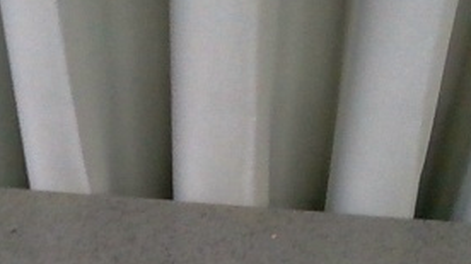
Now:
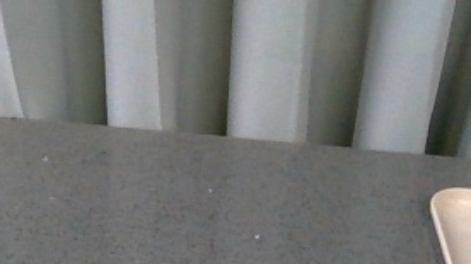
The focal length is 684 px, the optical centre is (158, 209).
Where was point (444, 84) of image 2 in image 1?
[437, 132]
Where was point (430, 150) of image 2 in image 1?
[421, 213]
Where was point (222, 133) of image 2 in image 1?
[166, 196]
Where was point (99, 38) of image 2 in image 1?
[8, 84]
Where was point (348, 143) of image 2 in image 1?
[320, 207]
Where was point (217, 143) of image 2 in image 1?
[157, 212]
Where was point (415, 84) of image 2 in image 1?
[400, 139]
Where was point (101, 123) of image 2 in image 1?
[19, 185]
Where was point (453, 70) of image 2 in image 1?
[447, 115]
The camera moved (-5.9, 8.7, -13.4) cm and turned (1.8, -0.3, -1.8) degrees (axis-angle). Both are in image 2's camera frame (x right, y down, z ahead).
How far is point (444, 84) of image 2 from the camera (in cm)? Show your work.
Match in image 1: (437, 132)
Lens distortion: small
Without the rotation = (437, 132) rotated by (-1.8, 0.3, 1.8) degrees = (442, 162)
Disparity in y = 162 − 84 = 78 px
Pixels from centre = 162 − 209 = -47 px
Depth = (focal length × move down − pixels from centre × move ahead) ÷ disparity = (684 × 8.7 − (-47) × (-13.4)) ÷ 78 = (5950.8 − 629.8) ÷ 78 = 5321 ÷ 78 = 68.2 cm
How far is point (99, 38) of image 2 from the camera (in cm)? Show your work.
Match in image 1: (8, 84)
Lens distortion: small
Without the rotation = (8, 84) rotated by (-1.8, 0.3, 1.8) degrees = (16, 102)
Disparity in x = 16 − 99 = -83 px
Pixels from centre = 16 − 158 = -142 px
Depth = (focal length × move right − pixels from centre × move ahead) ÷ disparity = (684 × (-5.9) − (-142) × (-13.4)) ÷ (-83) = (-4035.6 − 1902.8) ÷ (-83) = -5938.4 ÷ (-83) = 71.5 cm
